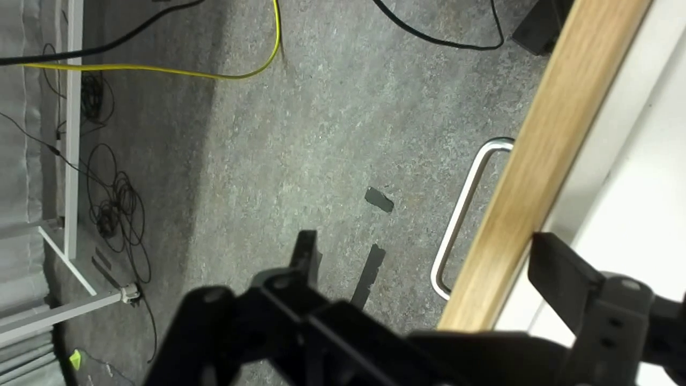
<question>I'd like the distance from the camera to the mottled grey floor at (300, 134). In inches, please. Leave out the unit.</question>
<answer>50.0</answer>
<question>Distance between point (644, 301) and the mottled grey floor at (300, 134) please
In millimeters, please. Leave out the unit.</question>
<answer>1206</answer>
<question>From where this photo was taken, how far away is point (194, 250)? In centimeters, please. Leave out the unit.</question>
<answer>172.3</answer>
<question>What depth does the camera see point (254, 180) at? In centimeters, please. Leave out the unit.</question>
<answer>142.7</answer>
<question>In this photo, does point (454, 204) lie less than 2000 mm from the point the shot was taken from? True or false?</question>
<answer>true</answer>
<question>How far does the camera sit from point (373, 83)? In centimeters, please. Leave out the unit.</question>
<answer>109.2</answer>
